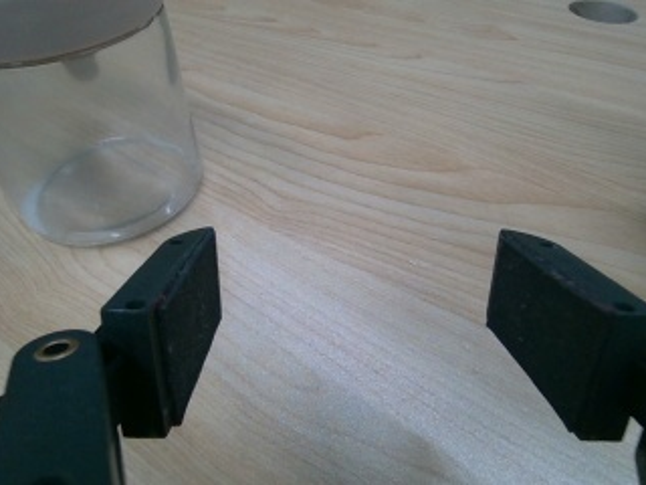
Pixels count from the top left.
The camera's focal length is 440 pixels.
Find a jar. Give the pixel, then the depth in centimeters. It may not be in the frame, in which case answer "None".
=> <75, 132>, 14 cm
